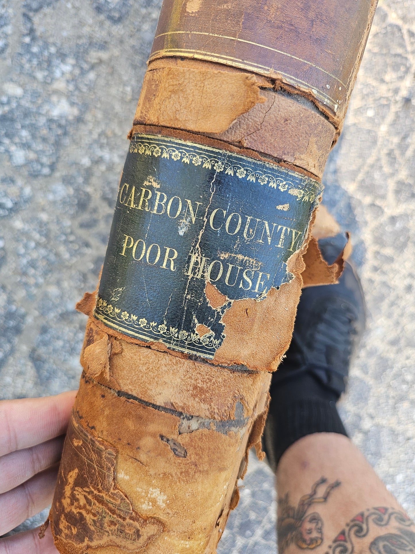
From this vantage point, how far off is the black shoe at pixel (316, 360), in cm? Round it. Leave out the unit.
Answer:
51
